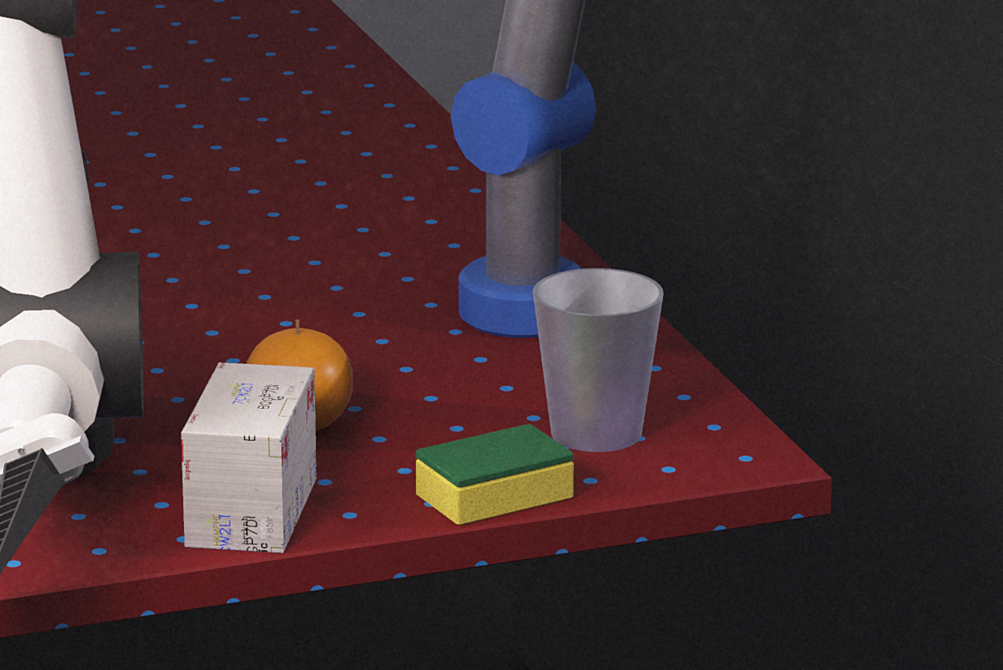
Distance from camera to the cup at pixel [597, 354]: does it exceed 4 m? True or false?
false
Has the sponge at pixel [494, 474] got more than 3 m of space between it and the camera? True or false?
false
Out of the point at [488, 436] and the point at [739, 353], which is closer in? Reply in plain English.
The point at [488, 436], I think.
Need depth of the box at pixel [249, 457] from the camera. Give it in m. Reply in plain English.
2.55 m.
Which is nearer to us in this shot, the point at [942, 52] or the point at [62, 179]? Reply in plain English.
The point at [62, 179] is nearer.
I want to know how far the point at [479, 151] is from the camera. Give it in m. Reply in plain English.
2.88 m from the camera.
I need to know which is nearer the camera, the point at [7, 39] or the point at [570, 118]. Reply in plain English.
The point at [7, 39] is the nearer one.
